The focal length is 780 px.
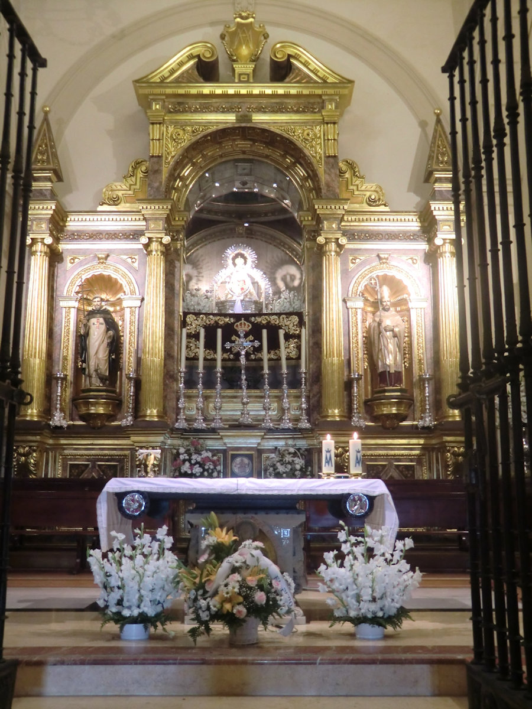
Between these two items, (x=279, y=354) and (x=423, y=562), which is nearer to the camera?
(x=423, y=562)

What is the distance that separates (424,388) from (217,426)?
2977 mm

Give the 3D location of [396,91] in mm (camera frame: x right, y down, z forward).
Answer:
(2090, -4223, 12508)

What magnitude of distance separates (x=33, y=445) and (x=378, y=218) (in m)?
5.92

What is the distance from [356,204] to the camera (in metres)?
11.8

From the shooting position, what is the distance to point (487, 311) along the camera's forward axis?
4273mm

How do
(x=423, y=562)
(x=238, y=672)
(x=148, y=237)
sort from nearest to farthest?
(x=238, y=672) → (x=423, y=562) → (x=148, y=237)

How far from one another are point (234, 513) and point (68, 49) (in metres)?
9.06

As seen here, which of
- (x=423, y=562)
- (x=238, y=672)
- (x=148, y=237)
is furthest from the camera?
(x=148, y=237)

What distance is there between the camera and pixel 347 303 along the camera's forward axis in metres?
11.4

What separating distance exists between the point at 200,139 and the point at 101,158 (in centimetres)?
166

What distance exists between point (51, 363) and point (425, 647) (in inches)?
309

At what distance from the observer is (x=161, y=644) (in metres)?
4.85

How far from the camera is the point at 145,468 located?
10.3m

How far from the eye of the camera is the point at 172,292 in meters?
11.5

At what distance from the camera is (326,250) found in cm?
1125

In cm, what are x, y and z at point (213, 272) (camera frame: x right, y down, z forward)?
(-102, -161, 1525)

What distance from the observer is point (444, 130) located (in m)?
11.9

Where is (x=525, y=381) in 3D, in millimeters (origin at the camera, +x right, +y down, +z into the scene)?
(1169, 124, 3510)

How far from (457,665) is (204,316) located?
8.08 metres

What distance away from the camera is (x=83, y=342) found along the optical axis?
11.1 meters

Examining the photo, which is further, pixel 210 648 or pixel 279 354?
pixel 279 354

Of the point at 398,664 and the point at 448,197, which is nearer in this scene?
the point at 398,664
